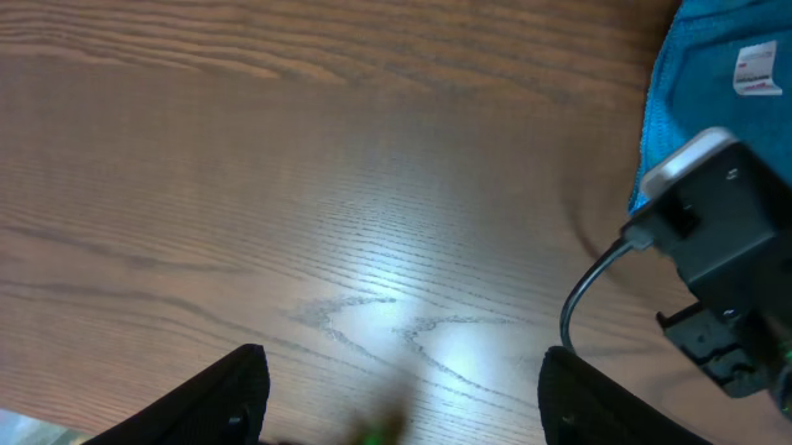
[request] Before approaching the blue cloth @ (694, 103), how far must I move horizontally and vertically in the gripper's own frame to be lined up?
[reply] 8 inches right; 1 inch up
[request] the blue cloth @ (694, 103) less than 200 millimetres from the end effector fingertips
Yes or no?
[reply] no
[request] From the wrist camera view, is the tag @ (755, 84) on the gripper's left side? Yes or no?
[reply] no
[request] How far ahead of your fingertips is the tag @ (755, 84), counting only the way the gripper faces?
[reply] 8 inches
